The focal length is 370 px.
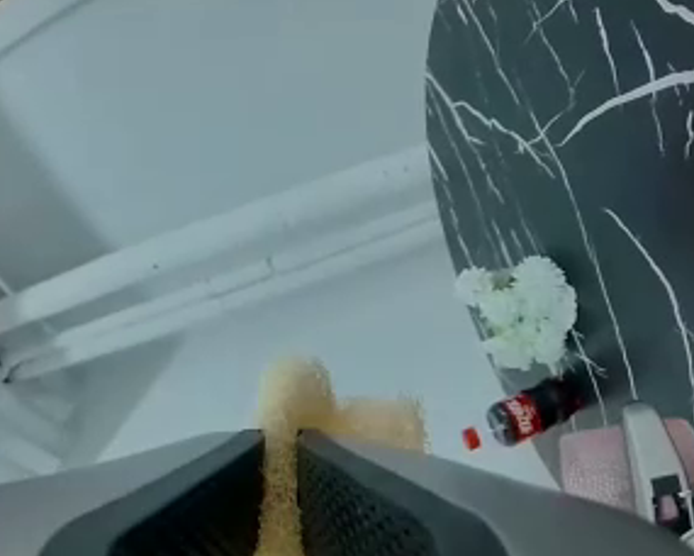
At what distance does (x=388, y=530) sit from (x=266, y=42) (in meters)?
0.845

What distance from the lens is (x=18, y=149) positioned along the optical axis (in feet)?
2.078

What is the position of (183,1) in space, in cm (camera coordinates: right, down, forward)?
(-31.3, -56.4, 58.0)

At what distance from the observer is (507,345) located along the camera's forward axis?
1.407 ft

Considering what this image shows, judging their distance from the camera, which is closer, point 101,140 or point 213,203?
point 101,140

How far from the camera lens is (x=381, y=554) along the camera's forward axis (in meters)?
0.073

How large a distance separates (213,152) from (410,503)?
0.868 m

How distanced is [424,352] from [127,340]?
80.2 cm

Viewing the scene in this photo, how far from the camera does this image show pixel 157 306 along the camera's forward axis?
0.822 m

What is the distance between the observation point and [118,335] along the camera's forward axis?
839 mm

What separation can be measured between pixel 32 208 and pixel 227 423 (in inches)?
31.65

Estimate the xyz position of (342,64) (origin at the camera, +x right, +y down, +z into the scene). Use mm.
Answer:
(1, -481, 759)

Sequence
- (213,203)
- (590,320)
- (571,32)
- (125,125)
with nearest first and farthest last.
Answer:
(571,32)
(590,320)
(125,125)
(213,203)

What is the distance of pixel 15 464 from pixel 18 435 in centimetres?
11.8

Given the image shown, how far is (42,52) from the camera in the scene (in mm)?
532

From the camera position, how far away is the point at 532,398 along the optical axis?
45.7cm

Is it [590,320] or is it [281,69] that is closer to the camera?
[590,320]

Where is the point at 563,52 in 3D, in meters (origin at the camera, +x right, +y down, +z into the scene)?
(0.196, -0.190, 0.274)

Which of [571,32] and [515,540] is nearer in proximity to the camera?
[515,540]

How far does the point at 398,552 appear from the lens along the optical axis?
0.068 meters

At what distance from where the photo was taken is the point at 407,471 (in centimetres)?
8.2

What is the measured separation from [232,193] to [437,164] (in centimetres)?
50.5

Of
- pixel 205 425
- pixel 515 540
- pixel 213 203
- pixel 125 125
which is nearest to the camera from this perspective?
pixel 515 540
